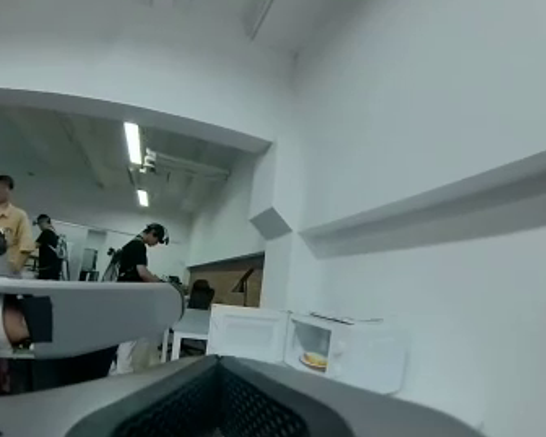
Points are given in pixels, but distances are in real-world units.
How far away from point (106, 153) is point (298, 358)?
5.09m

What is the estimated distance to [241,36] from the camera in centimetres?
193.8

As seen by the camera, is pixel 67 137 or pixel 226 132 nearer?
pixel 226 132

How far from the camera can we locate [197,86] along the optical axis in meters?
1.63

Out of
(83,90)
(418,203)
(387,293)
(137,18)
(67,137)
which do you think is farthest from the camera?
(67,137)

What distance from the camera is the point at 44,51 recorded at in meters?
1.15

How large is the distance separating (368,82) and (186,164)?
3.11m

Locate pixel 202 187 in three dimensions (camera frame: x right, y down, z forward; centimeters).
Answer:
(-152.9, -69.5, 520.4)

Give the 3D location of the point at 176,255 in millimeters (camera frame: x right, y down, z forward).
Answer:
(-2355, 907, 5632)

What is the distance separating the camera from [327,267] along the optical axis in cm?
150.2

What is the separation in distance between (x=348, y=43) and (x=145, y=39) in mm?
1467

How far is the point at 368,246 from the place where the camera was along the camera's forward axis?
1.25 meters

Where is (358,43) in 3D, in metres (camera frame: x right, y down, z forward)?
(0.540, -1.046, 1.324)

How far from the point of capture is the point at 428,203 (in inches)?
36.80

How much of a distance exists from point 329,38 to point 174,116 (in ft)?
4.15

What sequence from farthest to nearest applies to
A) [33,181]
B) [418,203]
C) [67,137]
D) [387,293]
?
1. [33,181]
2. [67,137]
3. [387,293]
4. [418,203]

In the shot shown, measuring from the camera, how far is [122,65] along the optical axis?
1406 millimetres

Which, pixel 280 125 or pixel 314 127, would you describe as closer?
pixel 314 127

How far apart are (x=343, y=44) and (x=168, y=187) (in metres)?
4.81

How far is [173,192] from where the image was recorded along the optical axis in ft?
18.14

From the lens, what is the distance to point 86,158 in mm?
4271

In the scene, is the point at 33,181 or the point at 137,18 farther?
the point at 33,181

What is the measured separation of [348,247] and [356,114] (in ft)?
2.35
